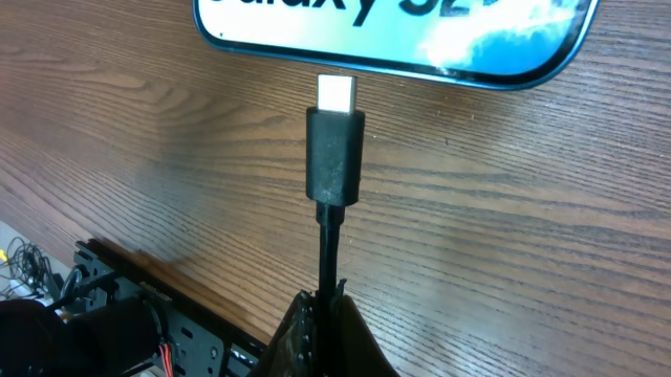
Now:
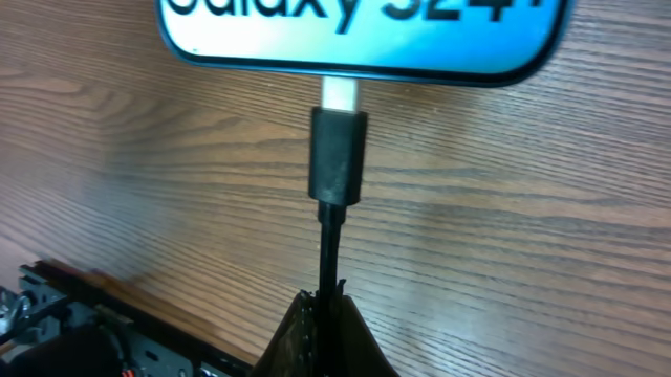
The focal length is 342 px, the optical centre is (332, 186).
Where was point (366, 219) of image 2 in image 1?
[398, 217]
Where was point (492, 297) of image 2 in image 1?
[518, 302]
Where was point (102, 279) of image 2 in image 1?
[146, 259]
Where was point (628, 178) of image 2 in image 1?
[666, 192]
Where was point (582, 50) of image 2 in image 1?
[622, 66]
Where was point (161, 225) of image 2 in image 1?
[205, 212]
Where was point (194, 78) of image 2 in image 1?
[247, 78]
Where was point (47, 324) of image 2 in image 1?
[96, 295]
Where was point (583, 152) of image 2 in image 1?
[619, 164]
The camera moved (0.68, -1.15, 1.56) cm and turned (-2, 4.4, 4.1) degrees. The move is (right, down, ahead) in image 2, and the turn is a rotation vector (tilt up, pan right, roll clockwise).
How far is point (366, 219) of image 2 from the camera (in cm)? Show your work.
Match in image 1: (398, 217)
Lens distortion: small
With the camera's turn undone = (398, 217) rotated by (2, -4.4, -4.1) degrees = (373, 201)
Shift in y = 201 - 219 = -18 px
Pixels from centre = 201 - 186 = 15 px
Depth = (focal length * move down - pixels from centre * move ahead) / shift = (342 * (-1.15) - 15 * 1.56) / (-18) = (-393.3 - 23.4) / (-18) = -416.7 / (-18) = 23.1 cm
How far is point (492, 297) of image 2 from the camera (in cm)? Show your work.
Match in image 1: (518, 302)
Lens distortion: small
With the camera's turn undone = (518, 302) rotated by (2, -4.4, -4.1) degrees = (491, 273)
Shift in y = 273 - 297 = -24 px
Pixels from centre = 273 - 186 = 87 px
Depth = (focal length * move down - pixels from centre * move ahead) / shift = (342 * (-1.15) - 87 * 1.56) / (-24) = (-393.3 - 135.72) / (-24) = -529.02 / (-24) = 22.0 cm
